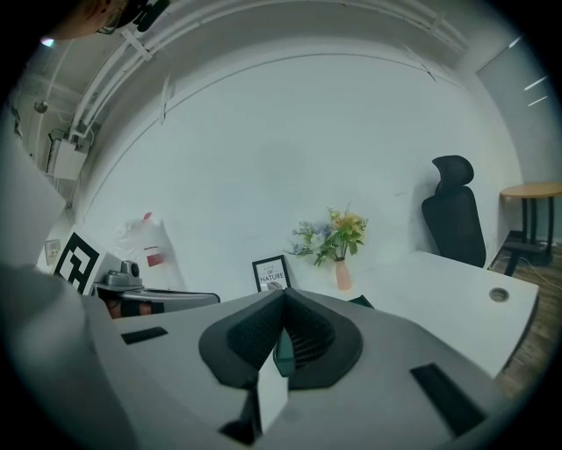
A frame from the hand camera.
For the point at (167, 259) and the point at (329, 125), whose distance to the camera is larger?
the point at (167, 259)
Checking: how far is the point at (167, 259) from the point at (329, 125)?
118.1 cm
Tell me how far into the scene the point at (391, 151) sits, measured from the camera.
51.1 cm
In the actual world, the point at (267, 200) is how far from the point at (313, 154)?
30.0 cm
need distance the point at (334, 284) to the point at (391, 151)
71.9 cm
The point at (313, 154) is how far from the camera?
55.5 cm
